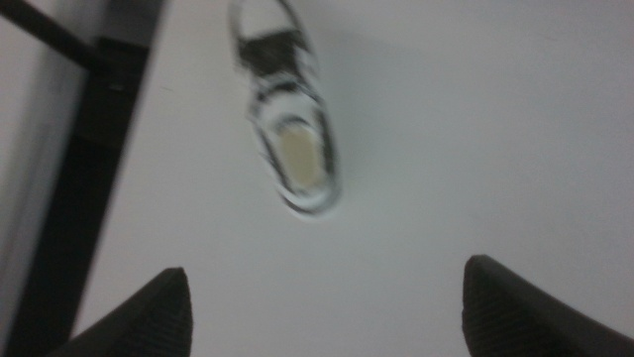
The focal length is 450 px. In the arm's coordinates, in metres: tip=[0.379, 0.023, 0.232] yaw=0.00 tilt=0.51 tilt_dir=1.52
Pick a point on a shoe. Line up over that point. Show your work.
Shoe: pixel (292, 119)
Going straight down, the gripper lands at: (318, 263)
Offset right in the image ≈ -0.015 m
Offset up in the image ≈ 0.094 m
Image right, in the arm's axes = (cos(yaw), sin(yaw)) = (cos(0.00), sin(0.00)) = (1.000, 0.000)
Image up, in the arm's axes = (-sin(yaw), cos(yaw)) = (0.000, 1.000)
Move = offset right × image right + offset up × image up = -0.015 × (1.000, 0.000) + 0.094 × (0.000, 1.000) = (-0.015, 0.094) m
Target = tip + move = (0.379, 0.023) + (-0.015, 0.094) = (0.364, 0.117) m
Distance to move = √((-0.015)² + 0.094²) = 0.095 m
Lined up before the move (within 0.02 m)? 0.095 ≥ 0.02, so no
